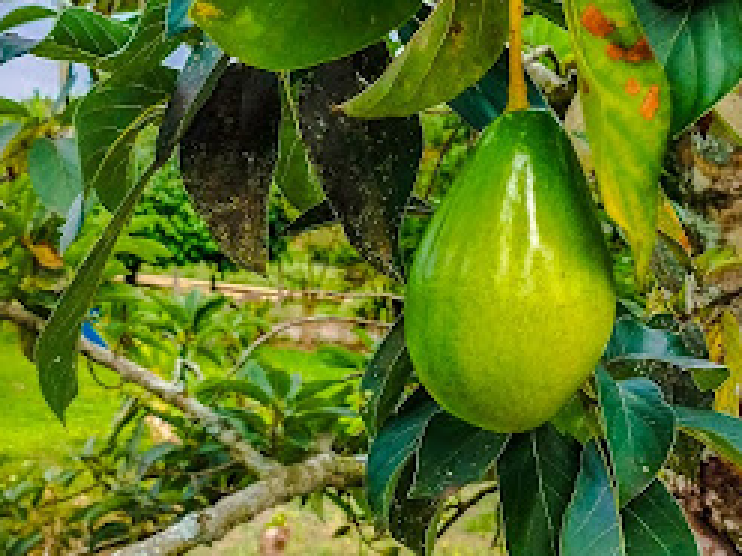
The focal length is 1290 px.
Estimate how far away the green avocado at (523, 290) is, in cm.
37.6
